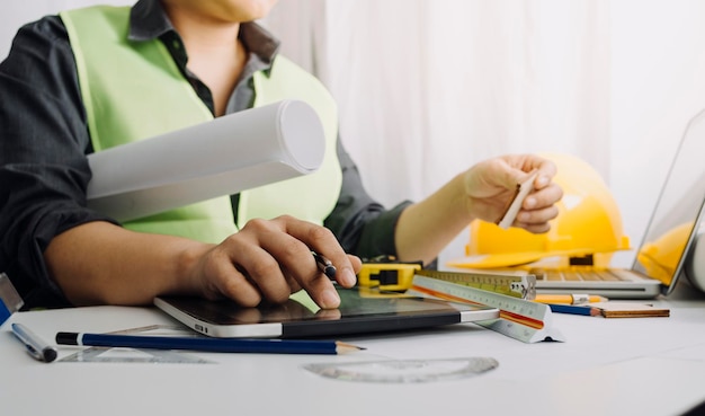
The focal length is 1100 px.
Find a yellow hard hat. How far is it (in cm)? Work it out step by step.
Position in the image: (567, 230)
Edges: (449, 264), (614, 201)
Apparent size = √((614 − 449)² + (264 − 201)²) = 177 px
Real size ≈ 21.8 cm
Depth = focal length × real size ÷ apparent size = 1100 × 21.8 ÷ 177 = 135.5 cm
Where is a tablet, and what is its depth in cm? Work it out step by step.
Position in the image: (320, 320)
Edges: (158, 307), (496, 313)
Apparent size = √((496 − 158)² + (313 − 307)²) = 338 px
Real size ≈ 22.1 cm
Depth = focal length × real size ÷ apparent size = 1100 × 22.1 ÷ 338 = 71.9 cm
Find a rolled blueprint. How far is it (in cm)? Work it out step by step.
Position in the image: (207, 161)
Edges: (88, 193), (322, 130)
Apparent size = √((322 − 88)² + (193 − 130)²) = 242 px
Real size ≈ 20.3 cm
Depth = focal length × real size ÷ apparent size = 1100 × 20.3 ÷ 242 = 92.3 cm
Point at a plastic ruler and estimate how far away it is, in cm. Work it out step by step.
Position in the image: (508, 307)
Edges: (413, 279), (564, 338)
Apparent size = √((564 − 413)² + (338 − 279)²) = 162 px
Real size ≈ 10.8 cm
Depth = focal length × real size ÷ apparent size = 1100 × 10.8 ÷ 162 = 73.3 cm
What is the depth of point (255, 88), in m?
1.281
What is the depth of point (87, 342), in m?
0.672
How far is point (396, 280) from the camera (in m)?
0.979
